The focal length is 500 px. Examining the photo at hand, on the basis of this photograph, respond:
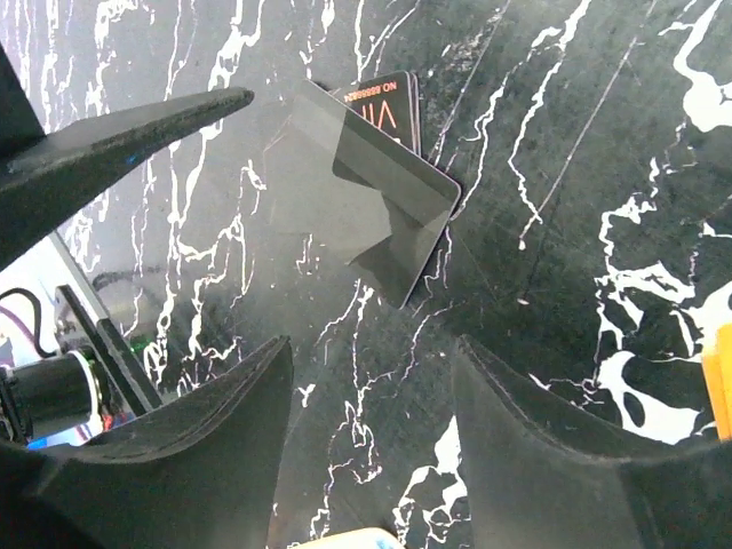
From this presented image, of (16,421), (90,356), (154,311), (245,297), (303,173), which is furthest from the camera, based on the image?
(90,356)

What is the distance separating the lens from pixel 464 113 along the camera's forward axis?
6.14 inches

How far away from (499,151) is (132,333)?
0.322m

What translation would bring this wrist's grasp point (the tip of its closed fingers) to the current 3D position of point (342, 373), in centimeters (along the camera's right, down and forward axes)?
(-1.2, 2.3, 7.0)

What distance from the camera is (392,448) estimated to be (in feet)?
0.677

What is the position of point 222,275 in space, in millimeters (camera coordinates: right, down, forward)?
(-78, 0, 272)

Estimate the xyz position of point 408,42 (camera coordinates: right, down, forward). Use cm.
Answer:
(1.4, -7.7, 16.5)

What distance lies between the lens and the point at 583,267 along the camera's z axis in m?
0.139

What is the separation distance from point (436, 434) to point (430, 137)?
103mm

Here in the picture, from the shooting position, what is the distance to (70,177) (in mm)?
146

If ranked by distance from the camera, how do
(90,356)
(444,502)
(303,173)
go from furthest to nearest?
(90,356), (303,173), (444,502)

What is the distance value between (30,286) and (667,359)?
583mm

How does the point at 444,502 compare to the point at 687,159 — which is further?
the point at 687,159

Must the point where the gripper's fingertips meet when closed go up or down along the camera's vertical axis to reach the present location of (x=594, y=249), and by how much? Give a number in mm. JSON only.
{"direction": "up", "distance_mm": 27}

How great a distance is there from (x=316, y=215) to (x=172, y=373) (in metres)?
0.195

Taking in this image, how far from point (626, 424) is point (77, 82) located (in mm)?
402

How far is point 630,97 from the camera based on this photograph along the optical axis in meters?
0.124

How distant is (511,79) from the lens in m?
0.144

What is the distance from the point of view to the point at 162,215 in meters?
0.306

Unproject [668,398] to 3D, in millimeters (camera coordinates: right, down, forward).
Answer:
(81, 33, 130)

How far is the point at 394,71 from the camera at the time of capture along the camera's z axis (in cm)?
17.2

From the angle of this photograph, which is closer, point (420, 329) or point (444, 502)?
point (444, 502)

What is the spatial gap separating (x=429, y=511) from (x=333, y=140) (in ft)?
0.504

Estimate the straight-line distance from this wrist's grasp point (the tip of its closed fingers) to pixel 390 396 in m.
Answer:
0.061

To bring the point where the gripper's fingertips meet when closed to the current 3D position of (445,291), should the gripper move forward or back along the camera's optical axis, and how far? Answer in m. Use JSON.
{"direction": "forward", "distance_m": 0.025}

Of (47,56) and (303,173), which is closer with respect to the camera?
(303,173)

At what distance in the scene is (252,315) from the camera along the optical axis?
0.260 m
